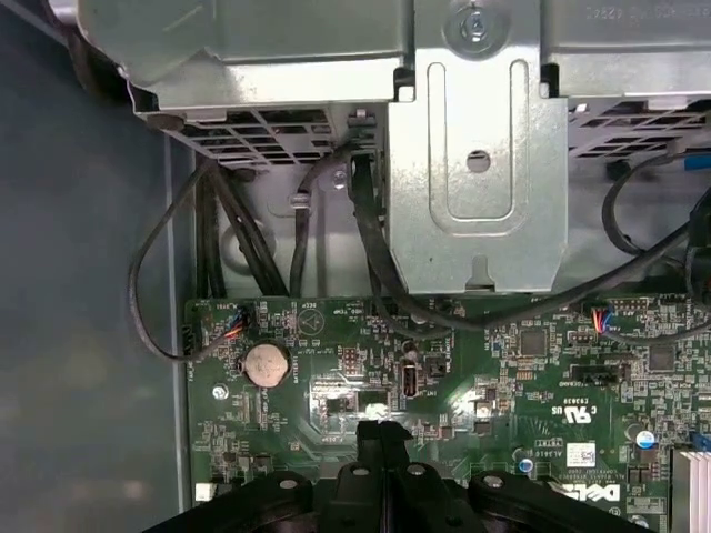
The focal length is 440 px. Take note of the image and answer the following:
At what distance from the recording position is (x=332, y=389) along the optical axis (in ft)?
0.674

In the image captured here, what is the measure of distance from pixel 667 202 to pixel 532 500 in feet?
0.580

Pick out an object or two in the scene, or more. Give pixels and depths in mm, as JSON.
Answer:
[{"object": "round coin battery", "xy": [267, 364], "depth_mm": 200}]

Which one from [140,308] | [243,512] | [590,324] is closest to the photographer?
[243,512]

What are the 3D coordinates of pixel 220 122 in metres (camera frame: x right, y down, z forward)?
(-0.042, -0.047, 0.139)

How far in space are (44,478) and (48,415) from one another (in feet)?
0.055

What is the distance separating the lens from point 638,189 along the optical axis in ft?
0.685

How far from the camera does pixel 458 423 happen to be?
204mm

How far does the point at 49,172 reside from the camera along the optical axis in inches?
4.94

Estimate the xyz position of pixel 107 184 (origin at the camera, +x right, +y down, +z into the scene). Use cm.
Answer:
(-8.5, -3.0, 15.2)

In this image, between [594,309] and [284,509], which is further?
[594,309]

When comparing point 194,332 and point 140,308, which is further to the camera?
point 194,332

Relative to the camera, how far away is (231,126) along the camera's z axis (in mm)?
144

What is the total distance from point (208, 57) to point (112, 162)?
6.0 centimetres

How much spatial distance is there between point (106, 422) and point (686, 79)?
0.206m

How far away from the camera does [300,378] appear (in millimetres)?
206

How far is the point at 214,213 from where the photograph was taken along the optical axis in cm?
21.9

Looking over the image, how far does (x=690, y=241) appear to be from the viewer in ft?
0.503
